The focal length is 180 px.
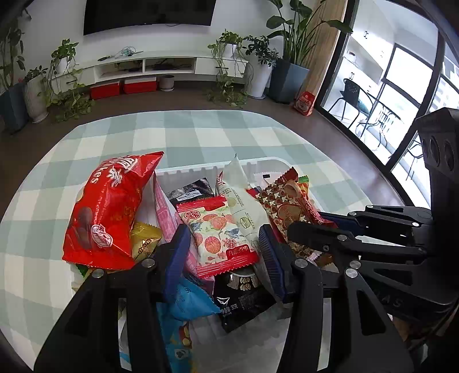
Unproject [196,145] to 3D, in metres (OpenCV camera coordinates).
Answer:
(-0.042, -0.060, 0.265)

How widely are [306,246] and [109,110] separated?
1.65m

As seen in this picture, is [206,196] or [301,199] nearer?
[301,199]

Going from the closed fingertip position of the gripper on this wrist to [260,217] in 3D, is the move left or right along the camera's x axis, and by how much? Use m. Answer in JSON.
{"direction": "right", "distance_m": 0.031}

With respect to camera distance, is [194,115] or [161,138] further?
[194,115]

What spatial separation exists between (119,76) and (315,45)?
2325mm

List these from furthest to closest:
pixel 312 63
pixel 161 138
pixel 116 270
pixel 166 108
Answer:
pixel 312 63 > pixel 166 108 > pixel 161 138 > pixel 116 270

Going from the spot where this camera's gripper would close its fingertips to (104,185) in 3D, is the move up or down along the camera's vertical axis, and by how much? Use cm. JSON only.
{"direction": "up", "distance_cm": 3.3}

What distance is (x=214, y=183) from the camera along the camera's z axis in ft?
0.65

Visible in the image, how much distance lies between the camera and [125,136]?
0.810ft

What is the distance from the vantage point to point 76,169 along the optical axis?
0.19m

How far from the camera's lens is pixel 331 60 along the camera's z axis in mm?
1666

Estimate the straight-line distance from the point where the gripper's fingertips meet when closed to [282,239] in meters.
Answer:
0.05

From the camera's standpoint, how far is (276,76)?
67.69 inches

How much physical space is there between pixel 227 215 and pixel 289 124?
65.79 inches

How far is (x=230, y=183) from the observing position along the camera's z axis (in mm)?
172

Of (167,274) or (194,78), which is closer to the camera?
(167,274)

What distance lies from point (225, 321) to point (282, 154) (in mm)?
265

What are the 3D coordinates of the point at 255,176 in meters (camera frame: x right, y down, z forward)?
(0.039, -0.009, 0.219)

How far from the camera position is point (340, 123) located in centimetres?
195.3

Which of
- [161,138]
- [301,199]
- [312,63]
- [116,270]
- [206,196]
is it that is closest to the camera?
[116,270]

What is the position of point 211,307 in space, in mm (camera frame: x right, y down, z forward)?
(-8, 80, 95)

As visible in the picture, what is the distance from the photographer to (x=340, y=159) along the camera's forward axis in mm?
1392

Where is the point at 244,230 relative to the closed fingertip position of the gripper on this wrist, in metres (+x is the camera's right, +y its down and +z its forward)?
(0.016, 0.002, 0.006)

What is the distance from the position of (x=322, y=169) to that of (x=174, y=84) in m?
1.92

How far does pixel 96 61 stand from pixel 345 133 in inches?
119.32

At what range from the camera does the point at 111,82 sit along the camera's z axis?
4.164 ft
